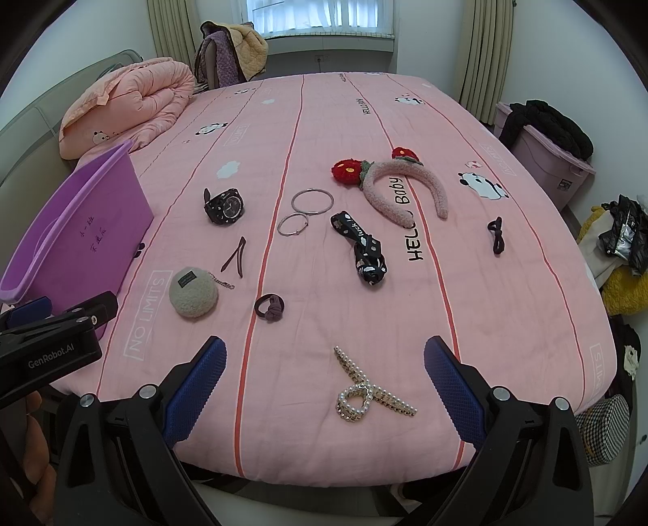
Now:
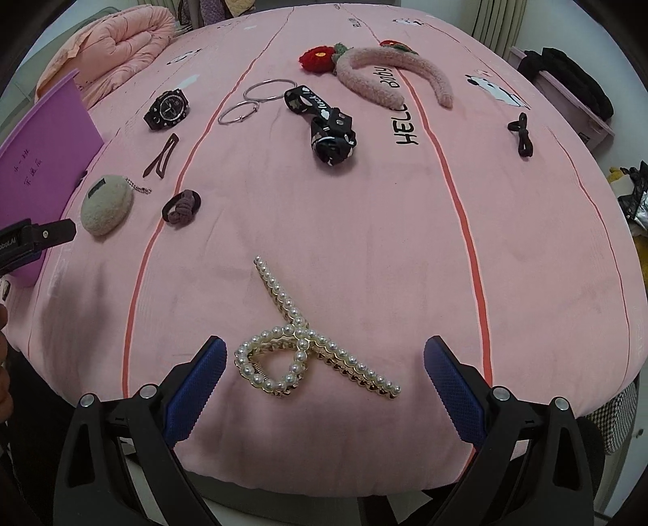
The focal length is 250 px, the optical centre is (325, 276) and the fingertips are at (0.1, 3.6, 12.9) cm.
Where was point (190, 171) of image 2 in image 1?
[268, 277]
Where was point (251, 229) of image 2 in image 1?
[325, 326]
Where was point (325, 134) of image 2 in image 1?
[366, 261]
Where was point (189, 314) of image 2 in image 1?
[289, 380]
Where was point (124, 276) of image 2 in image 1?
[230, 353]
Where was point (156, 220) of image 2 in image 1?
[249, 313]
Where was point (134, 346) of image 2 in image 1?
[246, 400]
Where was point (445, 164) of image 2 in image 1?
[440, 274]
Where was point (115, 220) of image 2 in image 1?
[208, 308]
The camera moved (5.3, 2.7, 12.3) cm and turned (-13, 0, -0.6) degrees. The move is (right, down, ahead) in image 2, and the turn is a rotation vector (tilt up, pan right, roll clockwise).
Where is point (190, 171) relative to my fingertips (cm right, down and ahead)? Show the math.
Same point in image 1: (268, 277)
Lens distortion: too large to triangulate
Estimated depth ~ 20.1 cm
Right of the camera ~ -13.2 cm
Down from the camera ~ -10.2 cm
From the fingertips = (right, down, depth) - fingertips = (-13.2, -10.2, 20.1) - (0.1, 3.6, 12.9) = (-13.3, -13.8, 7.2) cm
Between the fingers? no
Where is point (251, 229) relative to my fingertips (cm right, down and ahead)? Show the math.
Same point in image 1: (325, 326)
Lens distortion: small
Without the rotation = (325, 326) rotated by (13, 0, 0.6) degrees = (325, 269)
Parallax in x = 325 - 251 = 74 px
Pixels from centre = 325 - 325 = 0 px
Depth = (focal length * move right - pixels from centre * move ahead) / parallax = (250 * 5.3 - 0 * 12.3) / 74 = (1325 - 0) / 74 = 1325 / 74 = 17.9 cm
Right of the camera ~ -5.5 cm
Down from the camera ~ -3.5 cm
From the fingertips = (right, down, depth) - fingertips = (-5.5, -3.5, 17.9) - (0.1, 3.6, 12.9) = (-5.6, -7.1, 5.0) cm
Between the fingers? no
